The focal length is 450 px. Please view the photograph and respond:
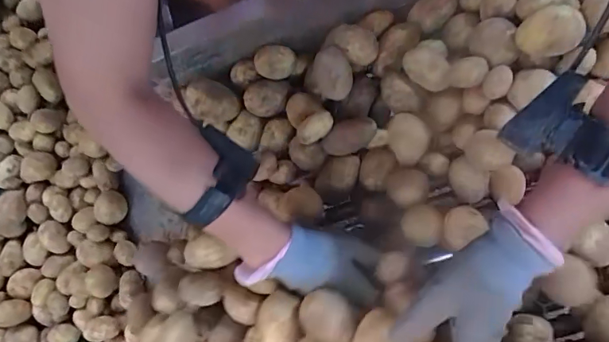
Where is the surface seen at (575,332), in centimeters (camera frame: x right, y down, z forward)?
(28.9, 17.2, 47.6)

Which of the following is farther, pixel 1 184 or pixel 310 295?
pixel 1 184

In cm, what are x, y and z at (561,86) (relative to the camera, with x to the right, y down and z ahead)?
(19.3, -6.4, 33.5)

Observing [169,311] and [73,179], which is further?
[73,179]

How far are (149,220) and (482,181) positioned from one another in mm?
460

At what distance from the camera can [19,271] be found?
69.1cm

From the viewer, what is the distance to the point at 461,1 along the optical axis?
0.50 m

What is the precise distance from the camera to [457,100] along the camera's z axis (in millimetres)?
477

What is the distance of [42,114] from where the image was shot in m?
0.73

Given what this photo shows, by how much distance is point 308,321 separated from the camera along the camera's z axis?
41.4cm

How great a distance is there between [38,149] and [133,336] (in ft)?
1.13

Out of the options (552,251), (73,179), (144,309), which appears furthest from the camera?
(73,179)

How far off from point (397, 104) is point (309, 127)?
9.9 centimetres

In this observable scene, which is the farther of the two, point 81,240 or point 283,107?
point 81,240

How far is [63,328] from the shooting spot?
0.67 meters

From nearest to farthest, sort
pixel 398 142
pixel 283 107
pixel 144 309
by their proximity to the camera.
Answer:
pixel 398 142
pixel 283 107
pixel 144 309

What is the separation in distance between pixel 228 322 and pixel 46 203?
39.2cm

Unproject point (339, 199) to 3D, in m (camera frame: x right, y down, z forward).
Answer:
(0.038, 0.031, 0.495)

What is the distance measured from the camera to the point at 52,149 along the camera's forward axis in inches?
28.91

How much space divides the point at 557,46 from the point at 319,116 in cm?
23.7

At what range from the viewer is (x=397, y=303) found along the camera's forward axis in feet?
1.33

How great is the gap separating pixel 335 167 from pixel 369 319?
171 mm

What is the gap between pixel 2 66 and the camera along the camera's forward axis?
30.45 inches
